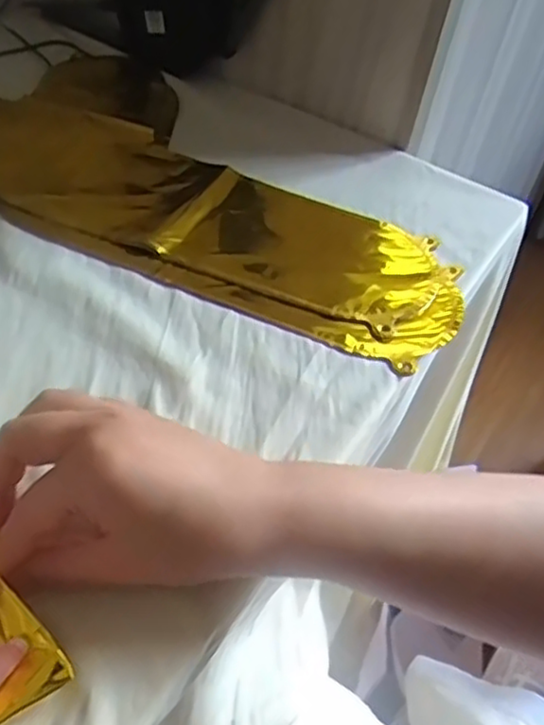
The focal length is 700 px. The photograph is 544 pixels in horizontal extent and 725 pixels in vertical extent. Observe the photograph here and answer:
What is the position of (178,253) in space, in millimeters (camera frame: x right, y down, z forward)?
(-66, -75, 482)

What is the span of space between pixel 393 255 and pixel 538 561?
250 millimetres

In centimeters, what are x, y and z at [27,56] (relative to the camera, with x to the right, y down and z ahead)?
(-23.5, -29.4, 66.0)

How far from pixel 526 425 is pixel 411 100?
103.1cm

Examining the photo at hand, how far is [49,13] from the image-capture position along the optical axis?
0.724 metres

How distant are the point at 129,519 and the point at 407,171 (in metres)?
0.417

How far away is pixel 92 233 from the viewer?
49.2cm

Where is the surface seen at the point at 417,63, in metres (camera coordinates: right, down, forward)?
(0.114, -0.237, 0.573)

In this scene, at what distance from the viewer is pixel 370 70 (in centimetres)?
59.9

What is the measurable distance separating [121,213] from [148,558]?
29.8cm

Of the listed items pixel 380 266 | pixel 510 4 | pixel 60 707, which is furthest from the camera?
pixel 510 4

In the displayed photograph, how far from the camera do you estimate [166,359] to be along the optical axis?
41.7 centimetres

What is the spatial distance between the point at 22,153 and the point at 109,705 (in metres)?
0.425

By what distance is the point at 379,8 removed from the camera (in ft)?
1.852

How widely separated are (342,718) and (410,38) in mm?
513

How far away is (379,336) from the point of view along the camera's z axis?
45.7 centimetres

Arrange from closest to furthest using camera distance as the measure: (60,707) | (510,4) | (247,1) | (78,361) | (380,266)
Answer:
(60,707), (78,361), (380,266), (247,1), (510,4)

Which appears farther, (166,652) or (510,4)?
(510,4)

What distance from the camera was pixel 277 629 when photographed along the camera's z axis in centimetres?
47.3

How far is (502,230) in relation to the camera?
1.850 feet

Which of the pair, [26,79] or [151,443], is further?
[26,79]

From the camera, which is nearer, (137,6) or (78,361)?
(78,361)

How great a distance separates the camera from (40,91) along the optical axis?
1.992 feet
